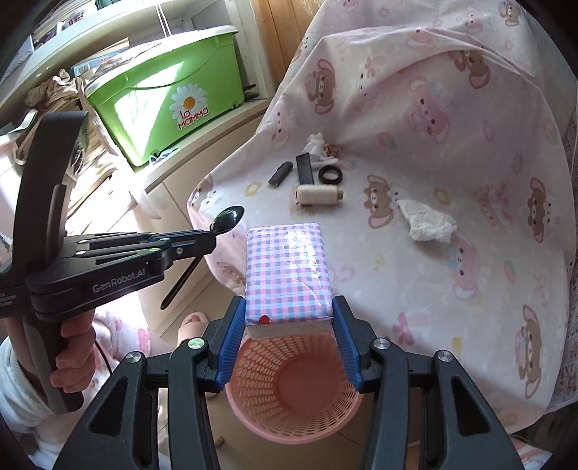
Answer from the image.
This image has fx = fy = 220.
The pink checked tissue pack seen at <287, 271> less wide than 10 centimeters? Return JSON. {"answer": true}
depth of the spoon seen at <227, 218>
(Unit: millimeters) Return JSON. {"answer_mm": 191}
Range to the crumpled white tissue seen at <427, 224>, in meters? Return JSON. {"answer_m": 0.193}
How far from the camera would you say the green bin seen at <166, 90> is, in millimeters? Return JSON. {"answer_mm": 376}
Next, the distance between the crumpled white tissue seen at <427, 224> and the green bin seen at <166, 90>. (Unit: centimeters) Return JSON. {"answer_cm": 58.4}
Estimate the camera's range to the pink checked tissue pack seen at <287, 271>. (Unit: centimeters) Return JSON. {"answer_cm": 12.9}
